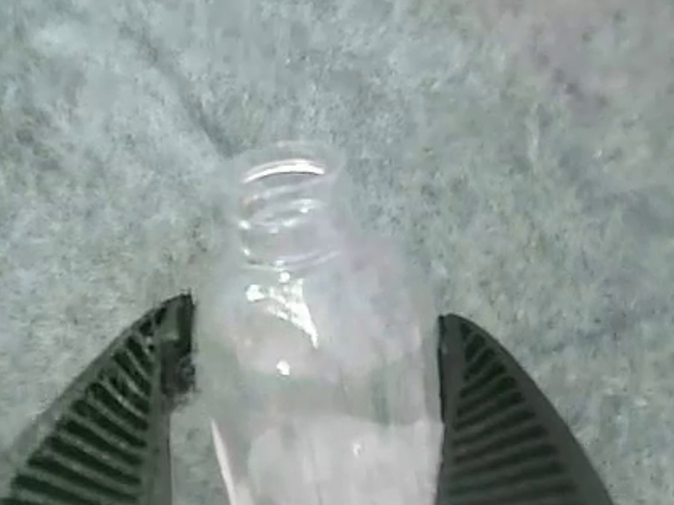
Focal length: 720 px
The point at (5, 78) lies at roughly 8.7 inches from the camera.
The point at (58, 182) lies at roughly 9.1 inches from the camera.
The point at (610, 139) lies at roughly 9.6 inches from the camera.
The point at (494, 160) lies at roughly 9.5 inches from the camera.
The point at (546, 37) lies at roughly 9.2 inches from the camera.
The point at (285, 365) lies at roughly 5.5 inches from the camera.
The z-distance from the camera to the point at (507, 126) is 9.4 inches.
